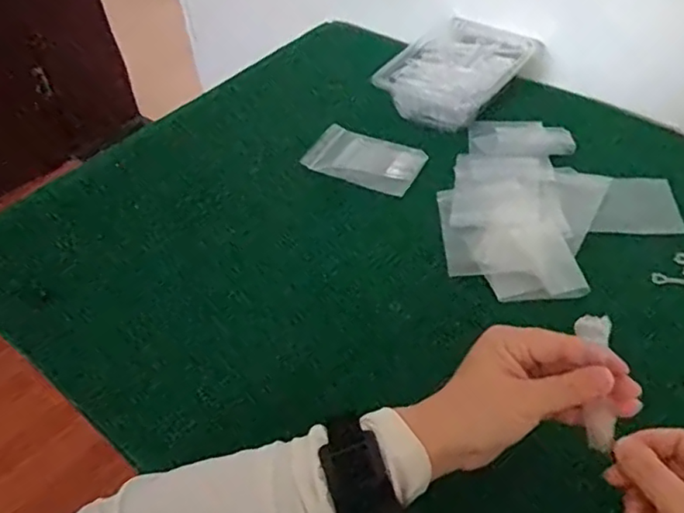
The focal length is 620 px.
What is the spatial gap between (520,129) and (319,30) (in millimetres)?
362

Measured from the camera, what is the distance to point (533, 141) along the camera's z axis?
2.153 ft

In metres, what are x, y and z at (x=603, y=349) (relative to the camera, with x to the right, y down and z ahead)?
(0.156, 0.055, 0.368)

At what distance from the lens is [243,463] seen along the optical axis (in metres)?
0.380

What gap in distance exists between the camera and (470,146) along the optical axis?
65.9 cm

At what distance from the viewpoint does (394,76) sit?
27.47 inches

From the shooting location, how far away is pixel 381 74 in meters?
0.693

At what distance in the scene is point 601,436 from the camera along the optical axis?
1.232ft

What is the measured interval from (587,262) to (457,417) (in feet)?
0.769

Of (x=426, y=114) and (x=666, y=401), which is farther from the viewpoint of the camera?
(x=426, y=114)

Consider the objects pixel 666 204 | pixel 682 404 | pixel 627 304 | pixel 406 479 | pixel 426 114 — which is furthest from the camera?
pixel 426 114

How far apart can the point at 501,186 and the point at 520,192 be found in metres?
0.021

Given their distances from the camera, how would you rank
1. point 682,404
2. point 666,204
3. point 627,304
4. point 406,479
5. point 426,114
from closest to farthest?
point 406,479 < point 682,404 < point 627,304 < point 666,204 < point 426,114

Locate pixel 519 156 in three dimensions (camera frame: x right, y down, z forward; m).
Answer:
(0.182, -0.102, 0.633)

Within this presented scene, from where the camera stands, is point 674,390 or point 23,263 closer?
point 674,390

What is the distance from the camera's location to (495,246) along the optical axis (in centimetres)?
55.5

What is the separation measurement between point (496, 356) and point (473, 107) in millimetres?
344

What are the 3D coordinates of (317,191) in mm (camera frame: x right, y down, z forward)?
(-25, -68, 641)

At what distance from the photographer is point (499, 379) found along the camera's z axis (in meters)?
0.378

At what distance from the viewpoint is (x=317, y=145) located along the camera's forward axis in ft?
2.215

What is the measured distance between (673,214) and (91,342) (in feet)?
1.751

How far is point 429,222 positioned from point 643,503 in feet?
0.989
